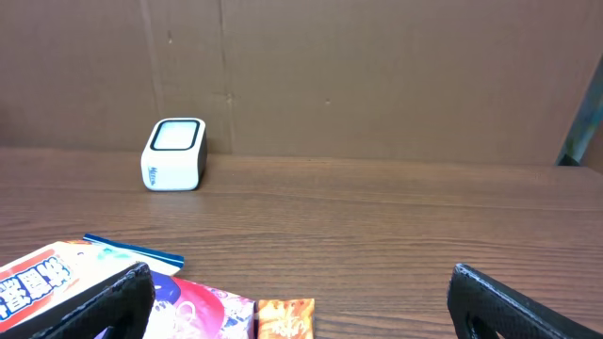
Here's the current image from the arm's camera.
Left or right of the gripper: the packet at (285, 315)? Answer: Left
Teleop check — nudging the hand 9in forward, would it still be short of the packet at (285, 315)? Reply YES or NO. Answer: NO
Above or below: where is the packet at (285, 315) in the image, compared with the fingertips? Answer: Below
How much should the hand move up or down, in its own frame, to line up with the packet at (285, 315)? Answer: Down: 6.0in
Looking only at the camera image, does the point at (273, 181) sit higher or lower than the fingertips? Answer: Higher
